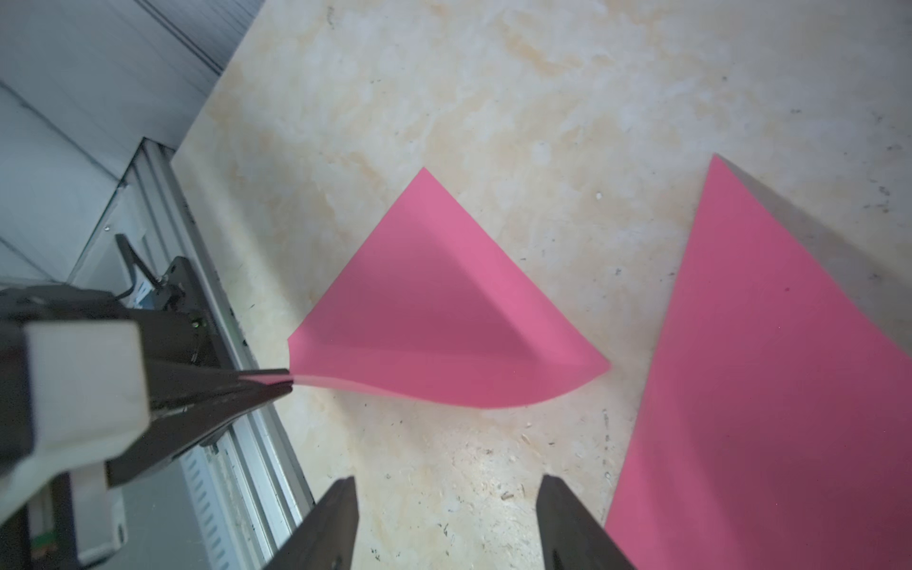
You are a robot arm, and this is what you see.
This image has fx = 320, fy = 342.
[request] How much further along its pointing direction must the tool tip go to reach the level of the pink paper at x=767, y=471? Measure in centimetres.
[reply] 3.9 centimetres
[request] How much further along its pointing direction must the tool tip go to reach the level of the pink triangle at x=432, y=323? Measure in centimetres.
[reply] 13.8 centimetres
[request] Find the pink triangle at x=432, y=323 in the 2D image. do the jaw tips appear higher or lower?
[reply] lower
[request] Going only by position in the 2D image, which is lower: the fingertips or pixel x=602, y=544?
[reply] pixel x=602, y=544
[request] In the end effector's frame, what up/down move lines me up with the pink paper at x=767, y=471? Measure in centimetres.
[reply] 4.5 centimetres down
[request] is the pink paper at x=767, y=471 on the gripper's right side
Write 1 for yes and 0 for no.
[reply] 1
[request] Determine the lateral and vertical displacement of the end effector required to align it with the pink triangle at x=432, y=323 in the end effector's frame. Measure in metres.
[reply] 0.014 metres to the left, 0.030 metres down
